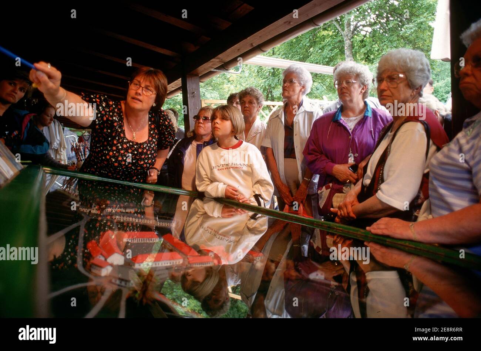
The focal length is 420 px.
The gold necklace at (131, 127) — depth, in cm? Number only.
195.1
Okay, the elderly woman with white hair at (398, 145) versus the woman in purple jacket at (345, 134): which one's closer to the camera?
elderly woman with white hair
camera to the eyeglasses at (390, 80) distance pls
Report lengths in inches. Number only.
60.9
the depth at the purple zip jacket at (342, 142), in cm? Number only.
199.0
